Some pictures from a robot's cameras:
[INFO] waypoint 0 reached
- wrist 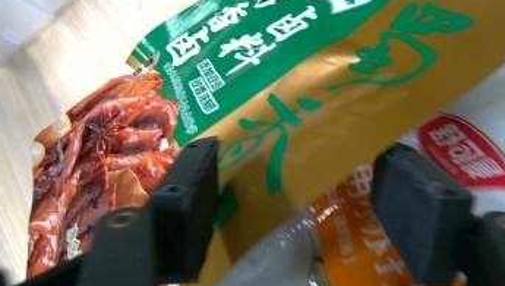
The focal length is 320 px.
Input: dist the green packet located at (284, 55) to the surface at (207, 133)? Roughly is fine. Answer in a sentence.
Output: distance from the green packet located at (284, 55) to the surface at (207, 133) is roughly 5cm
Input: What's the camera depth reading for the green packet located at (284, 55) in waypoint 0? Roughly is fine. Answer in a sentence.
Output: Along the camera's viewing axis, the green packet located at (284, 55) in waypoint 0 is 14cm out.
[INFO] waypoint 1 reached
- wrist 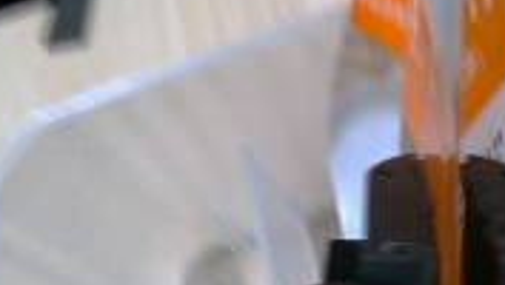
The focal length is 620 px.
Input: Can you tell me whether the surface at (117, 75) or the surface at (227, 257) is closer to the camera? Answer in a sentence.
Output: Between the surface at (117, 75) and the surface at (227, 257), the one that comes first in depth is the surface at (227, 257).
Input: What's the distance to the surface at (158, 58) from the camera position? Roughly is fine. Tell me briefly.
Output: The camera is separated from the surface at (158, 58) by 32cm.
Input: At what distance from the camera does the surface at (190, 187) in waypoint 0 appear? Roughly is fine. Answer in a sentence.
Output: From where the picture was taken, the surface at (190, 187) in waypoint 0 is about 7cm away.
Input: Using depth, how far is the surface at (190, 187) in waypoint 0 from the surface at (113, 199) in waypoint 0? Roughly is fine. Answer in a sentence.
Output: The segment joining the surface at (190, 187) in waypoint 0 and the surface at (113, 199) in waypoint 0 has a length of 8cm.
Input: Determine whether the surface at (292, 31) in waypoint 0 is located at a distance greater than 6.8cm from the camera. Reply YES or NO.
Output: YES
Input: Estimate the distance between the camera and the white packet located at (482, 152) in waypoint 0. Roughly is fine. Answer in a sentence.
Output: The depth of the white packet located at (482, 152) in waypoint 0 is 11cm.
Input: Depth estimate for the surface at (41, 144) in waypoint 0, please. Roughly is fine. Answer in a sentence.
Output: In camera coordinates, the surface at (41, 144) in waypoint 0 has a depth of 21cm.
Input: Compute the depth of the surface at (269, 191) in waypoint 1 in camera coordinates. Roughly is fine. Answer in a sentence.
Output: From the lens, the surface at (269, 191) in waypoint 1 is about 22cm away.
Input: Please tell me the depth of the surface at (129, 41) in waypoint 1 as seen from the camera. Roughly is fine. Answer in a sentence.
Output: The camera's distance to the surface at (129, 41) in waypoint 1 comes out to 33cm.
